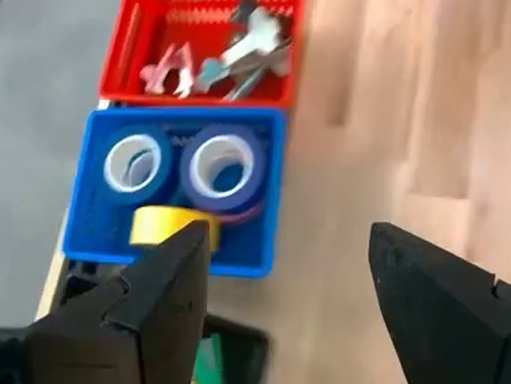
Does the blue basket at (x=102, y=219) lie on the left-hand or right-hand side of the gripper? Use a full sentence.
To reach the blue basket at (x=102, y=219), the hand has to go left.
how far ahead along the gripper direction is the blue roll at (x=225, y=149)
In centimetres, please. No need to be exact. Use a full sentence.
The forward offset of the blue roll at (x=225, y=149) from the gripper's fingertips along the approach axis is 20 centimetres.
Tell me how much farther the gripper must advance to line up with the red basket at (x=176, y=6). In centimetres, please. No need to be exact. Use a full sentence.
The gripper's remaining advance to be level with the red basket at (x=176, y=6) is 31 centimetres.
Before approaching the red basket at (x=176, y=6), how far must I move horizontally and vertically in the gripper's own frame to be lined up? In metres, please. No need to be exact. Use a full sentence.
To line the gripper up with the red basket at (x=176, y=6) in its own frame, it should move 0.08 metres to the left and 0.06 metres up.
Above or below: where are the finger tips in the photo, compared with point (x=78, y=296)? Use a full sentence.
In the photo, the finger tips are above point (x=78, y=296).
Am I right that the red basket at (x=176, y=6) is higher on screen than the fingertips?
Yes.
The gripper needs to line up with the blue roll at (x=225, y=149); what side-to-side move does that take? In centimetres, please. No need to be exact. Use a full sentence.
Lining my fingers up with the blue roll at (x=225, y=149) takes a sideways move of 3 centimetres to the left.
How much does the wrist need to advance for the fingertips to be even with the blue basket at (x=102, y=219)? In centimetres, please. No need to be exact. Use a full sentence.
In the gripper's forward direction, the gap from the tips to the blue basket at (x=102, y=219) measures 19 centimetres.
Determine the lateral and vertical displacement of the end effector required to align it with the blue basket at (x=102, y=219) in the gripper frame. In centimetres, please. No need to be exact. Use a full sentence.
In the end effector's frame, pointing the fingers straight at the blue basket at (x=102, y=219) calls for a shift of 12 centimetres to the left and 9 centimetres down.
